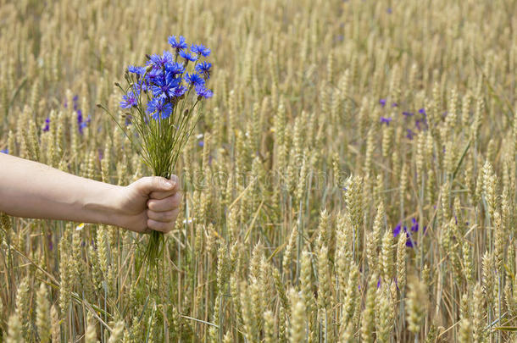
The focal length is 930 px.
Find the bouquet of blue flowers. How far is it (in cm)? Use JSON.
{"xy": [163, 108], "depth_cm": 133.6}
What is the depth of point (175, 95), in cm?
134.2
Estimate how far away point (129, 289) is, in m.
1.55
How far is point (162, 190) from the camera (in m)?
1.36
